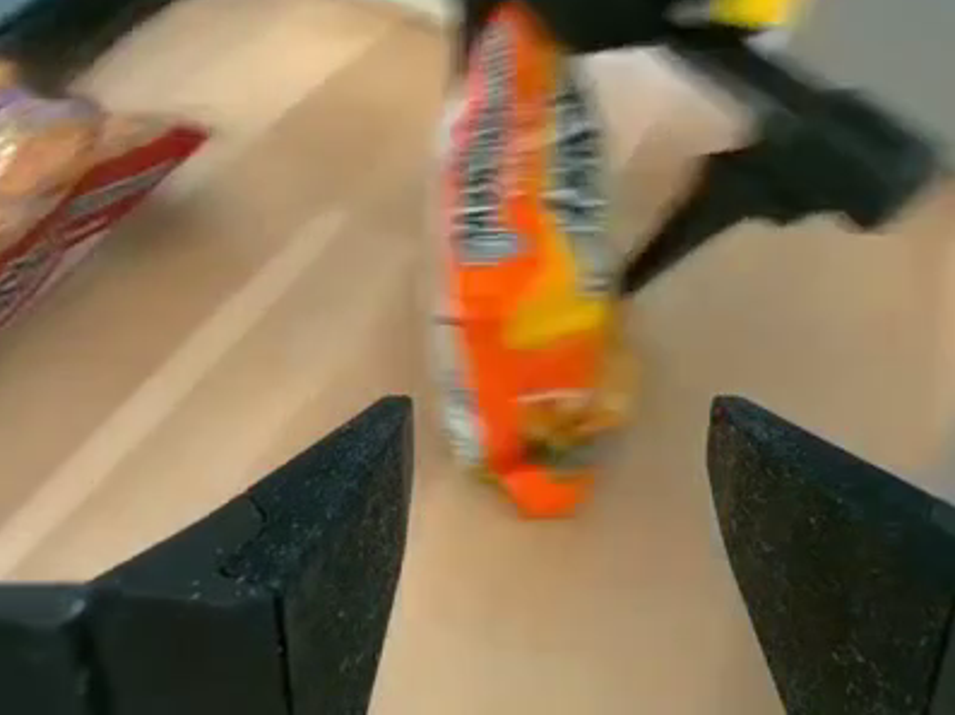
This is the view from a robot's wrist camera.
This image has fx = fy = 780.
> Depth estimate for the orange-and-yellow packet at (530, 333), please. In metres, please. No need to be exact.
It's about 0.20 m away.
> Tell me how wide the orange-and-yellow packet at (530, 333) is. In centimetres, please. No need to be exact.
roughly 4 cm
